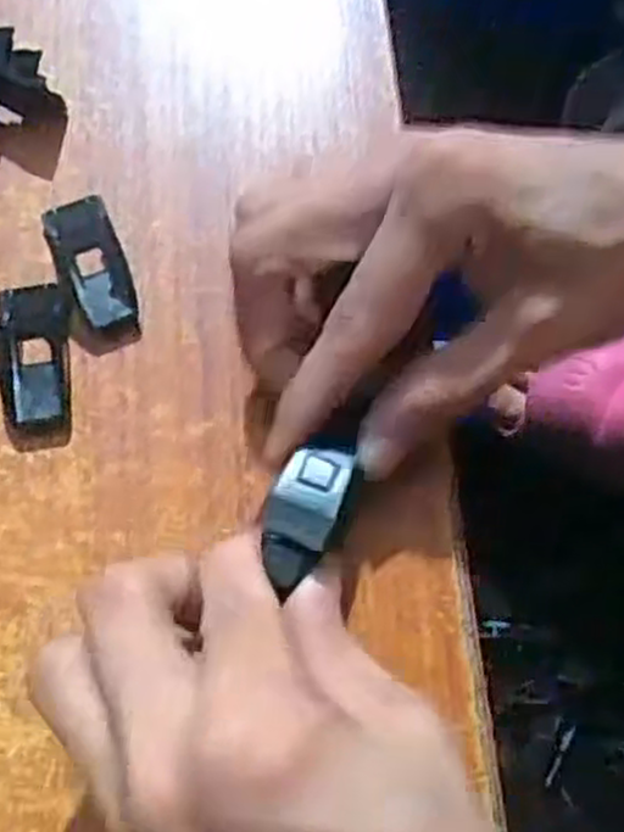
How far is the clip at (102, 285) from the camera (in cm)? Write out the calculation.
Endpoints: (68, 202), (118, 337)
Actual size ≈ 4.1 cm
Size in pixels = √((118 - 68)² + (337 - 202)²) = 144 px
Focal length ≈ 930 px
Depth = focal length · actual size / size in pixels = 930 · 4.1 / 144 = 26.5 cm
